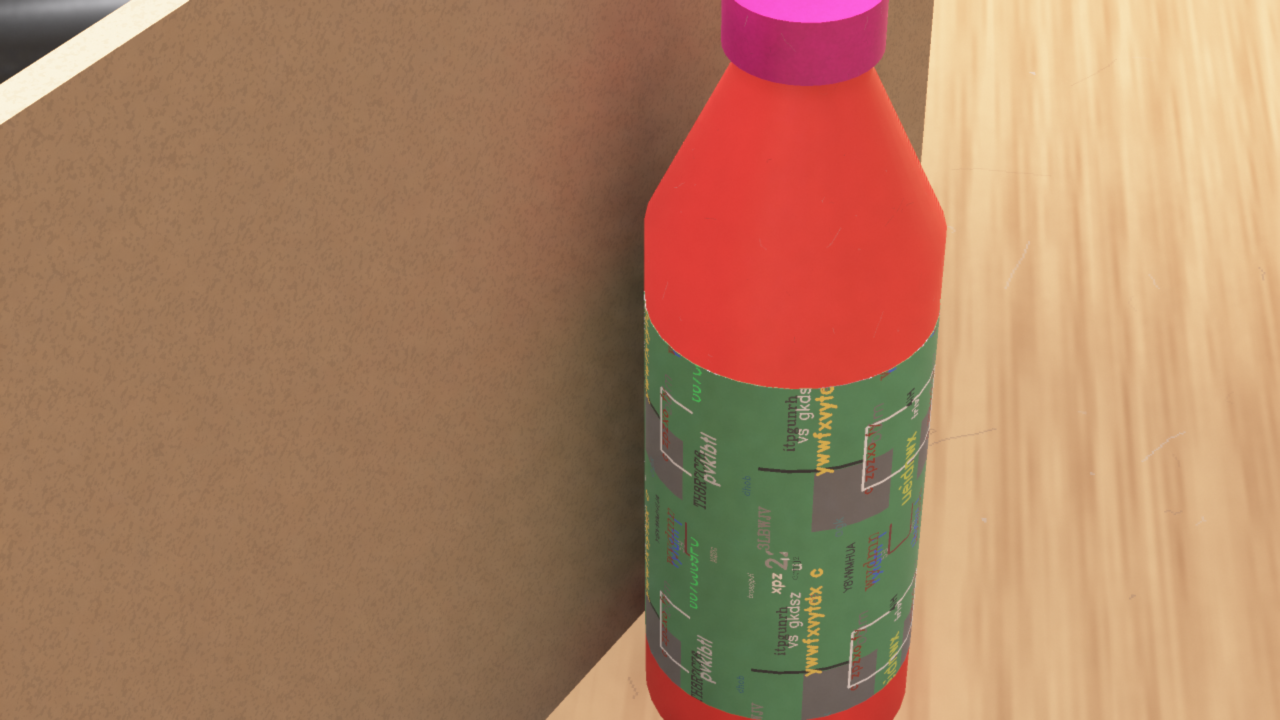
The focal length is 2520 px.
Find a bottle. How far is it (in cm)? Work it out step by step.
Pixel: (788, 379)
Endpoints: (644, 360), (935, 360)
Size in the image = 935 - 644 = 291 px
Real size: about 5.7 cm
Depth = focal length * real size / size in the image = 2520 * 5.7 / 291 = 49.4 cm
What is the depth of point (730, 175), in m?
0.46
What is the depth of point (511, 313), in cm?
47.3
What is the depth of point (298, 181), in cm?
39.9
